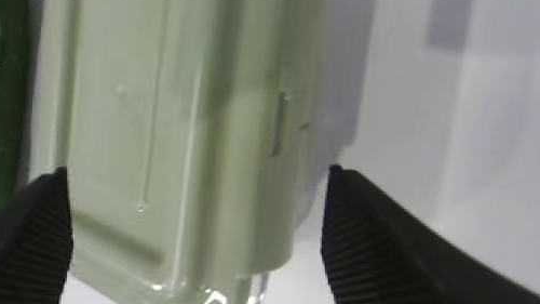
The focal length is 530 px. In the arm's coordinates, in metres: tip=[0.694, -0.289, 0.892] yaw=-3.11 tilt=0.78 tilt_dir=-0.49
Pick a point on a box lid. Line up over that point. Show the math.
Box lid: pixel (176, 81)
Spot straight below the gripper: (263, 181)
Offset right in the picture ≈ -0.026 m
Offset up in the picture ≈ 0.027 m
Picture right, in the arm's axes = (cos(yaw), sin(yaw)) = (cos(-3.11), sin(-3.11)) = (-1.000, -0.032)
Picture up, in the arm's axes = (-sin(yaw), cos(yaw)) = (0.032, -1.000)
Move = offset right · picture right + offset up · picture up = -0.026 · (-1.000, -0.032) + 0.027 · (0.032, -1.000) = (0.027, -0.026) m
New position = tip + move = (0.694, -0.289) + (0.027, -0.026) = (0.721, -0.315) m
Length of the move = √(0.027² + (-0.026)²) = 0.037 m
Lined up to begin with (within 0.02 m)? 0.037 ≥ 0.02, so no
